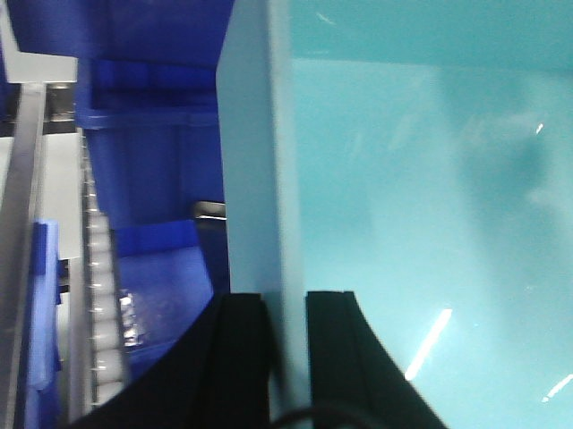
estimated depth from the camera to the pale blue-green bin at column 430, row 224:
8.5 inches
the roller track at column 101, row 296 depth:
21.0 inches
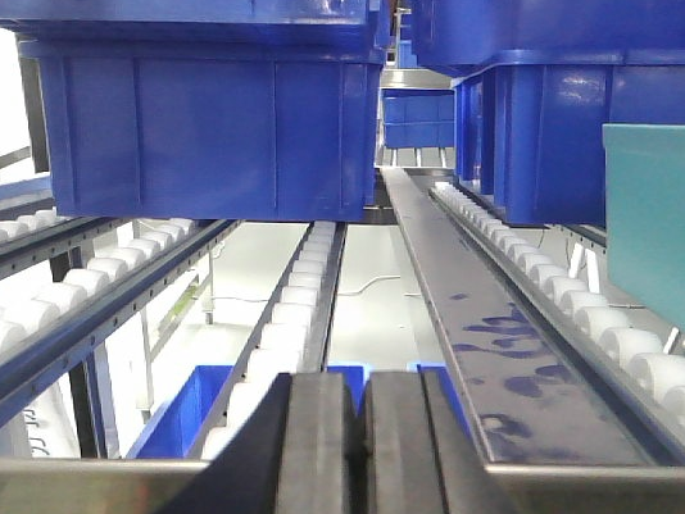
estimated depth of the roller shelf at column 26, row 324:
13.8 inches
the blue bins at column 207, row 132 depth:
24.5 inches
